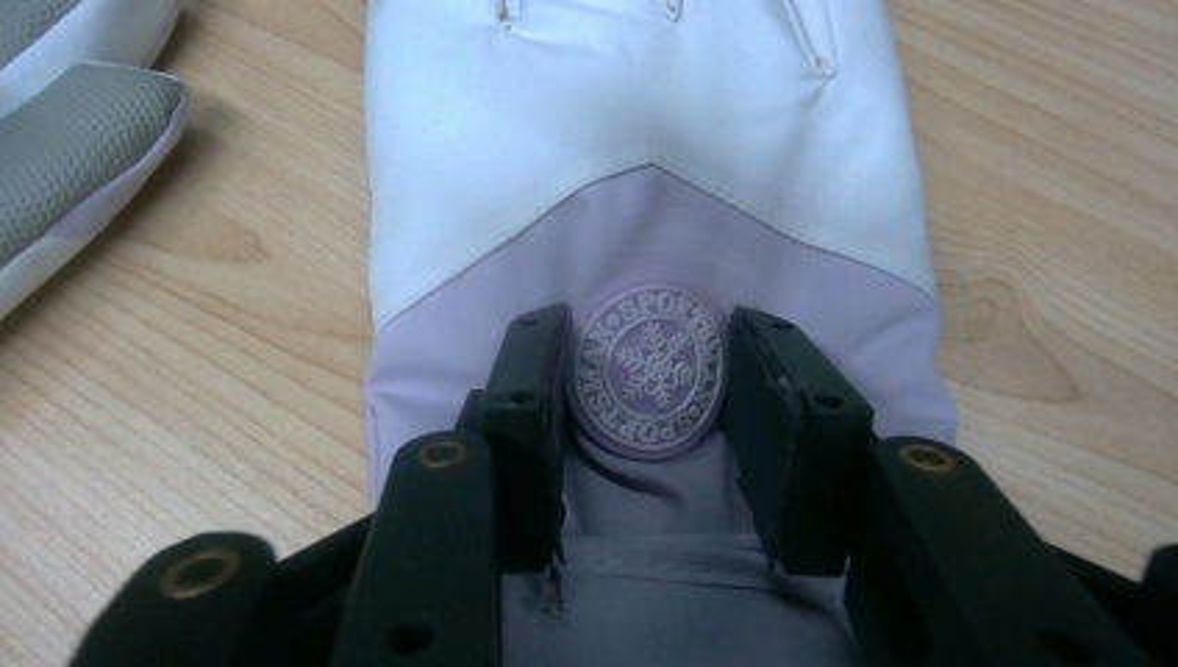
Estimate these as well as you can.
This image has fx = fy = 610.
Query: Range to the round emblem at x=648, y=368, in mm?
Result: 97 mm
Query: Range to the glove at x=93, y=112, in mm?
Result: 124 mm
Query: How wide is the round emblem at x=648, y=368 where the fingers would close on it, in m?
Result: 0.024 m
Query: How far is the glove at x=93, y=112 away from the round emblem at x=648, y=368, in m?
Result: 0.127 m
